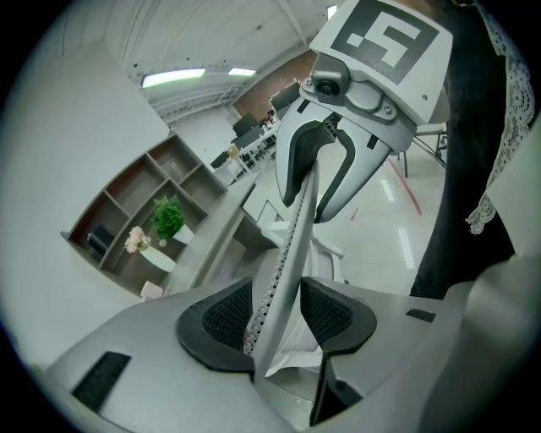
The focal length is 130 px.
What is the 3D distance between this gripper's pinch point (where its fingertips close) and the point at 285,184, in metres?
0.087

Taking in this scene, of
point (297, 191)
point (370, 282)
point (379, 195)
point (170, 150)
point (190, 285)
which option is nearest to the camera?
point (297, 191)

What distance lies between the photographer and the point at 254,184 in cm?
79.4

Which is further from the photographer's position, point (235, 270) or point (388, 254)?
point (235, 270)

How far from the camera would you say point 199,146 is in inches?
137.16

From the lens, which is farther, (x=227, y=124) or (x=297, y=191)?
(x=227, y=124)

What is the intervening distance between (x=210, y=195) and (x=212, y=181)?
11.8 centimetres

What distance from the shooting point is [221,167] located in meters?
3.506

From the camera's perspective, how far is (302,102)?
9.3 centimetres

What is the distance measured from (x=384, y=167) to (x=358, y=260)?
44.07 inches

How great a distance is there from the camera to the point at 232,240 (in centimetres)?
103.1

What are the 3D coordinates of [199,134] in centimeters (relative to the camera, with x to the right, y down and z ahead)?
(-241.2, -270.9, 346.4)

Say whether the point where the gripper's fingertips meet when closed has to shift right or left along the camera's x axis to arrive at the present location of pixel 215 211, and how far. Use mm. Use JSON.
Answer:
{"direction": "left", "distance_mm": 371}

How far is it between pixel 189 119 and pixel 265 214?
186.74 inches

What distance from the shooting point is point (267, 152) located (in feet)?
13.909

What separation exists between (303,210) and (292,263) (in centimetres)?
5.1

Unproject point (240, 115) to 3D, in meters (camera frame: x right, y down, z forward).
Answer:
(-1.357, -4.211, 4.458)

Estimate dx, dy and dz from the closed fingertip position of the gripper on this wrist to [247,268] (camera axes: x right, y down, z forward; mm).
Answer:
(-204, 350, 814)

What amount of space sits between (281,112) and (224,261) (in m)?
2.584

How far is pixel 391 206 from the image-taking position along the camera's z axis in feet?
2.711

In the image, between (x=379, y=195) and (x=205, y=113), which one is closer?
(x=379, y=195)

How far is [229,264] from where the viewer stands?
3.128ft

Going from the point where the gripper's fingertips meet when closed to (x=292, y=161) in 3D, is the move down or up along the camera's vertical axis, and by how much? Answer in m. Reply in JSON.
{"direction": "up", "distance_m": 0.106}

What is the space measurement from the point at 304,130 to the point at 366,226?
1.063m

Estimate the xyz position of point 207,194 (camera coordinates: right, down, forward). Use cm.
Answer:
(-52.0, -16.6, 94.4)

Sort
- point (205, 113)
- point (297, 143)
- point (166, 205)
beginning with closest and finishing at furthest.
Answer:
1. point (297, 143)
2. point (166, 205)
3. point (205, 113)

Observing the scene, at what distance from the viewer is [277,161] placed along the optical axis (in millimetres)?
124
